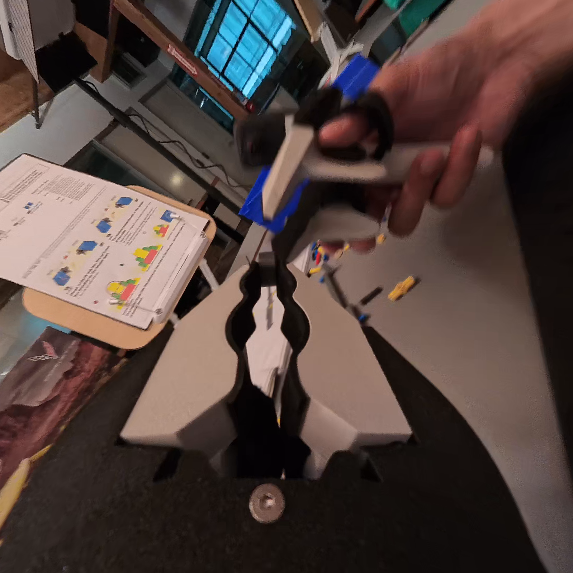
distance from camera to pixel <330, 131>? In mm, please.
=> Estimated at 169 millimeters.
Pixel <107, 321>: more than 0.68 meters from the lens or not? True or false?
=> false
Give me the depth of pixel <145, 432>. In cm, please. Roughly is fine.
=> Roughly 6 centimeters.
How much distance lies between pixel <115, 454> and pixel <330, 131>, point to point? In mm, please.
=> Just about 176 millimeters.
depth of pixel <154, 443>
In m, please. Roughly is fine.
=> Pixel <154, 443> sits about 0.06 meters away.
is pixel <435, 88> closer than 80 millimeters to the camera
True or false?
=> false
